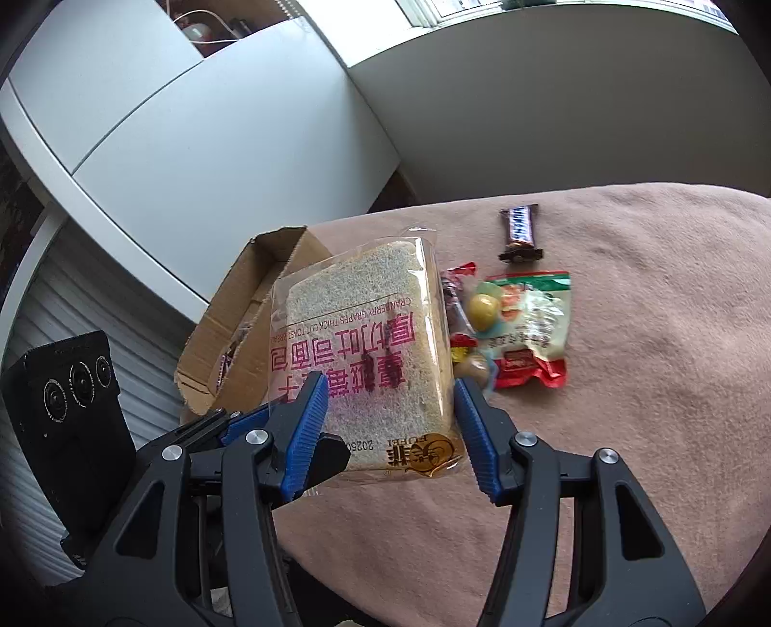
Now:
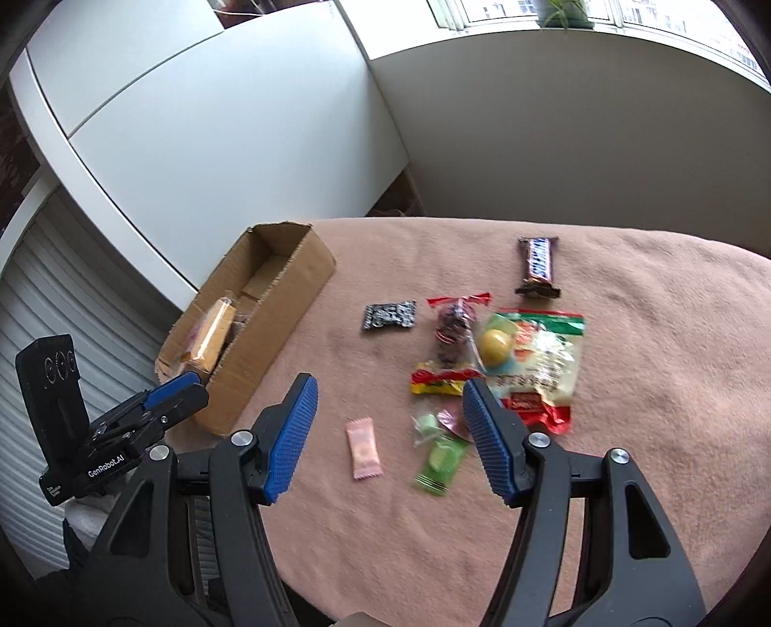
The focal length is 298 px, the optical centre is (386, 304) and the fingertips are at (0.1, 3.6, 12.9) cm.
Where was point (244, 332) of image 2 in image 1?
[252, 331]
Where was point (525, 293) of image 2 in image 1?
[510, 258]
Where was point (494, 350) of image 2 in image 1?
[481, 313]
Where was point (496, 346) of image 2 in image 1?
[482, 308]
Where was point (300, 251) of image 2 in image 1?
[298, 251]
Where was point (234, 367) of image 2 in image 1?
[247, 364]
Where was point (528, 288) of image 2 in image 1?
[510, 252]
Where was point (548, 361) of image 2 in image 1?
[537, 318]
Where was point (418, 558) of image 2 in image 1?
[428, 529]
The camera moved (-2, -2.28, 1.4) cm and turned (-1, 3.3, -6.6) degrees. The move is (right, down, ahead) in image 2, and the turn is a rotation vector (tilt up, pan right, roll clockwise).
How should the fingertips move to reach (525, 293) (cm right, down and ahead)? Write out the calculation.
Same point in image 1: (510, 258)
Lens distortion: too large to triangulate
Depth ≈ 23.0 cm
Right of the camera ≈ 11.7 cm
Down from the camera ≈ -0.9 cm
Offset = (right, down, depth) - fingertips = (11.7, -0.9, 23.0) - (0.1, 3.6, 12.9) = (11.6, -4.5, 10.1) cm
Between the fingers? no
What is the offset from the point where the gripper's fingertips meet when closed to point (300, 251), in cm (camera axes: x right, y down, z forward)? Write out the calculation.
Same point in image 1: (298, 251)
Lens distortion: too large to triangulate
Depth ≈ 30.2 cm
Right of the camera ≈ -9.1 cm
Down from the camera ≈ -5.6 cm
Offset = (right, down, depth) - fingertips = (-9.1, -5.6, 30.2) - (0.1, 3.6, 12.9) = (-9.2, -9.2, 17.3) cm
Between the fingers? no
